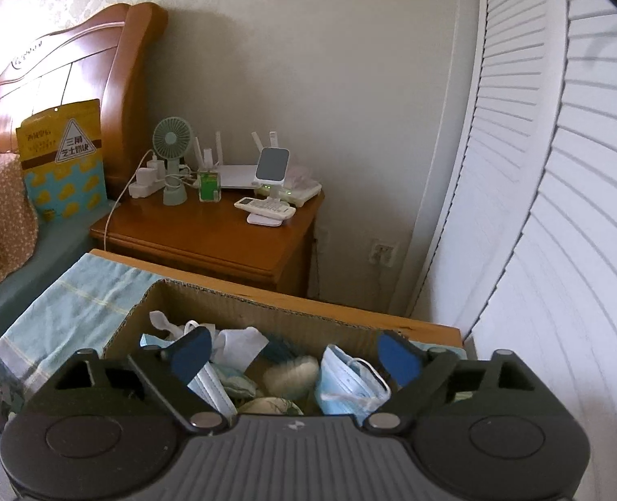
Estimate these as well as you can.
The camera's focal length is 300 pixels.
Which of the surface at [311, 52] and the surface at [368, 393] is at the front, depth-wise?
The surface at [368, 393], by the look of it.
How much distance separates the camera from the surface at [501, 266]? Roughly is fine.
The camera is 30 cm from the surface at [501, 266].
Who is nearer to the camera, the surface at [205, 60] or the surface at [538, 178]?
It's the surface at [538, 178].
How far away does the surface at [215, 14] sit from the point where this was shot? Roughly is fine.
That's 62 cm.
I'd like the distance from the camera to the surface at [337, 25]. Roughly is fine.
The surface at [337, 25] sits about 60 cm away.
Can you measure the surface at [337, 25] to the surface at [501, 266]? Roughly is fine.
~67 cm
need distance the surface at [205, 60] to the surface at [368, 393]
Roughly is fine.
Around 89 cm.
